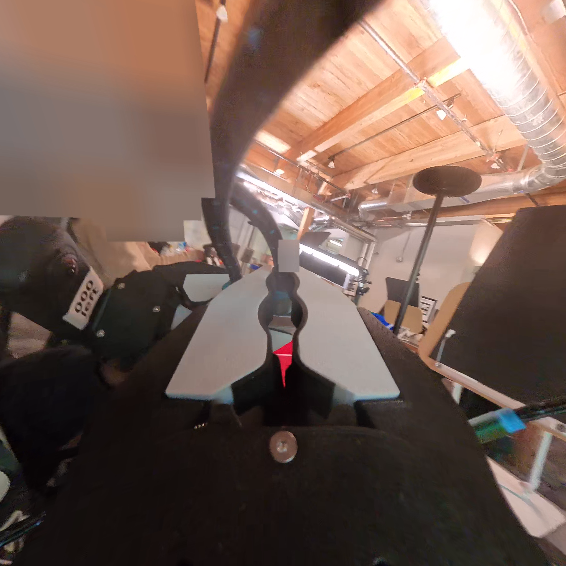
From the lens, the spot at pixel [563, 172] is about 2.24 m away.
The spot at pixel [278, 309] appears at a camera distance of 0.16 m.
Relative to the camera, the spot at pixel [9, 358] sits at a depth of 0.28 m.
The depth at the spot at pixel [535, 22] is 1.63 m.
The spot at pixel [520, 7] is at a depth of 1.64 m.
The depth at the spot at pixel [419, 157] is 3.60 m.
